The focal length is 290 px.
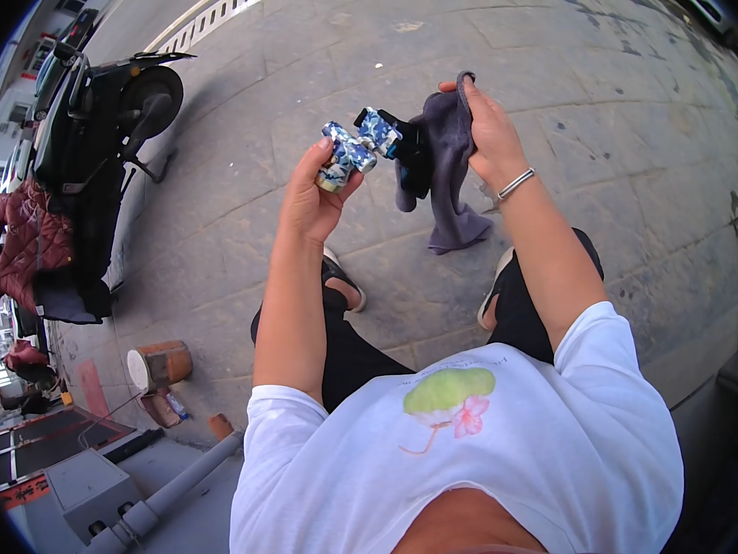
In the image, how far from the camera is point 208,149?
980 mm

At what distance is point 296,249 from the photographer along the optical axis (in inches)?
11.56

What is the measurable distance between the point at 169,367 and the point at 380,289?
2.861 ft

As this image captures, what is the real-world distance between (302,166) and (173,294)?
1.09 m

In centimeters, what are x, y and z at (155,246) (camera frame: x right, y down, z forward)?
(-99.7, -14.4, 105.1)

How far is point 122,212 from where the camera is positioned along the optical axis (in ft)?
3.82

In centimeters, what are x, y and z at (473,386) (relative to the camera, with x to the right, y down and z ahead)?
(11.0, 11.7, 27.3)

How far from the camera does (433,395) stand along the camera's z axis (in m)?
0.29

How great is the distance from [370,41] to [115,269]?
1732mm

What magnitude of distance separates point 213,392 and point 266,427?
3.208ft

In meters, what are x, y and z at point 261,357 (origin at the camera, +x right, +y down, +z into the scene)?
(-0.130, 0.096, 0.317)

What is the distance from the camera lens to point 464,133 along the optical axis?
26.3 cm

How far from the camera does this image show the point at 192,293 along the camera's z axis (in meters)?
0.99

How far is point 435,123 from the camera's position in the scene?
0.28m

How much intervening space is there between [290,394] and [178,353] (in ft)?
3.05

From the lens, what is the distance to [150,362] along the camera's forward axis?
31.03 inches

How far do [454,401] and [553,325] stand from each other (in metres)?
0.15

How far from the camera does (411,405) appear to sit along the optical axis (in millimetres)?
281
